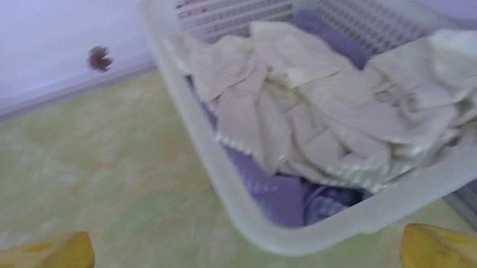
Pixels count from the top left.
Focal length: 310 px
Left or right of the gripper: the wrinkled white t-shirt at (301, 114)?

Looks like right.

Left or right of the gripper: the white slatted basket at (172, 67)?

Looks like left.

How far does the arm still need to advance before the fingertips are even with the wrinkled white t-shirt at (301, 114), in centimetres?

About 21.9 cm.

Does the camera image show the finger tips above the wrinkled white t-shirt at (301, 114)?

No.

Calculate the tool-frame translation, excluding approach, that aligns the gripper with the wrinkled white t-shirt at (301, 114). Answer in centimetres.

Move the gripper 6.0 cm to the right and 5.2 cm down.

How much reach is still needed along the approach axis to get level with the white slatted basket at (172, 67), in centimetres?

20.1 cm.

